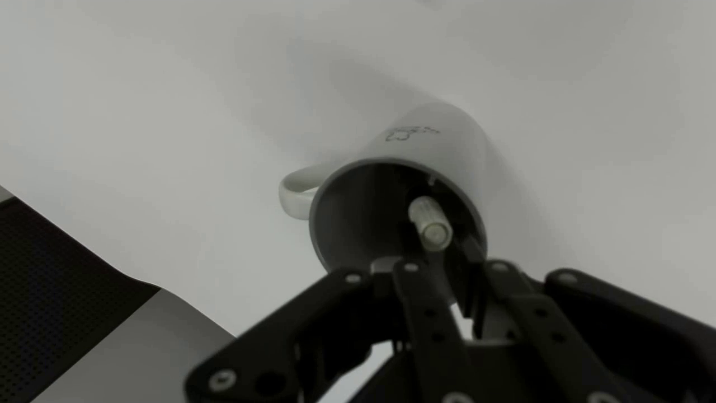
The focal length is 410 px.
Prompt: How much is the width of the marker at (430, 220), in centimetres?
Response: 1.4 centimetres.

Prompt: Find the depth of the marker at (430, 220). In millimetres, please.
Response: 165 millimetres.

